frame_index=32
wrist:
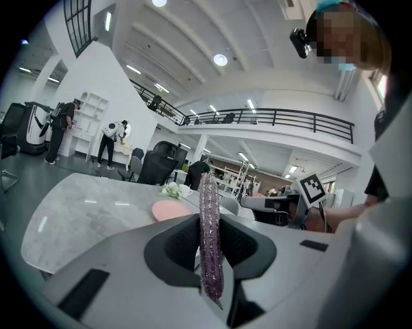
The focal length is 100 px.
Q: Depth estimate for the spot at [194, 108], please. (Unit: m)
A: around 5.4 m
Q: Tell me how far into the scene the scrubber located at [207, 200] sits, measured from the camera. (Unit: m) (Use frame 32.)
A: around 0.1 m
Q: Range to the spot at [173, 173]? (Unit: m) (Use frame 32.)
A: around 2.2 m
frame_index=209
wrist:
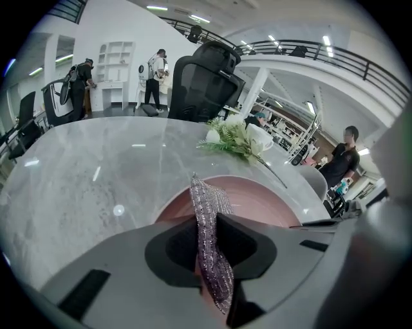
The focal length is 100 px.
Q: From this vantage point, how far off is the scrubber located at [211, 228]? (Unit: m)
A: around 0.1 m
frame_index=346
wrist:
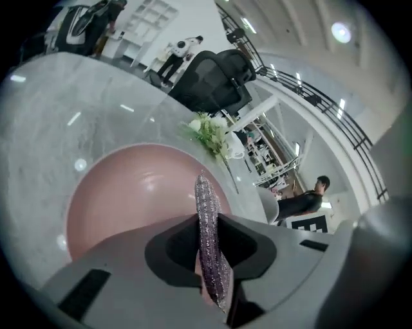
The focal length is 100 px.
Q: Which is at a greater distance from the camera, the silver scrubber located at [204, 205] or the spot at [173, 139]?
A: the spot at [173, 139]
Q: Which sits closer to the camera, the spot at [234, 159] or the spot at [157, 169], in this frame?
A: the spot at [157, 169]
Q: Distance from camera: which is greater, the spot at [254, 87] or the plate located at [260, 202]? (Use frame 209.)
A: the spot at [254, 87]
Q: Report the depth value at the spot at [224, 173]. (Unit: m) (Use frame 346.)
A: around 0.3 m
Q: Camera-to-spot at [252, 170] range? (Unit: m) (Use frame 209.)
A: around 0.3 m
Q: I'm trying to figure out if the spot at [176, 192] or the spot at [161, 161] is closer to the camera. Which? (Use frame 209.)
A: the spot at [176, 192]
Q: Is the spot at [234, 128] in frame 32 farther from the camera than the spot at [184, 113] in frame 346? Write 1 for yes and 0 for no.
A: 1
